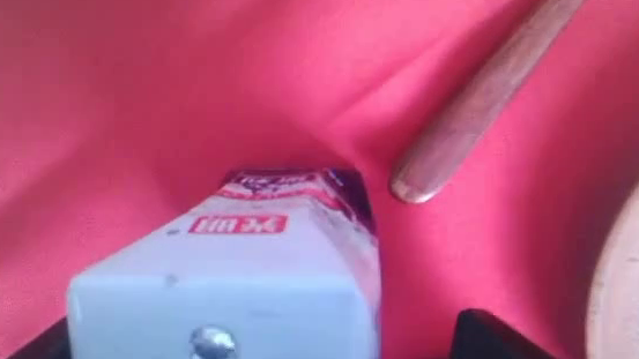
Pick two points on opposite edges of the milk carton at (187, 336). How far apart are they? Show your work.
Actual span ≈ 4.5 cm
Opposite edges: (70, 341), (378, 328)
Apparent span = √((378 − 70)² + (341 − 328)²) = 308 px
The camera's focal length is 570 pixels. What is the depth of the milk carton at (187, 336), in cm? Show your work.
Distance from the camera = focal length × actual span / apparent span = 570 × 4.5 / 308 = 8.3 cm
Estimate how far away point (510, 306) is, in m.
0.176
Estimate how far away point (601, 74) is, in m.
0.162
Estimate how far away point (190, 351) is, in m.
0.082
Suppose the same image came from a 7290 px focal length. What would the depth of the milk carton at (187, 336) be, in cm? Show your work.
Distance from the camera = focal length × actual span / apparent span = 7290 × 4.5 / 308 = 106.5 cm
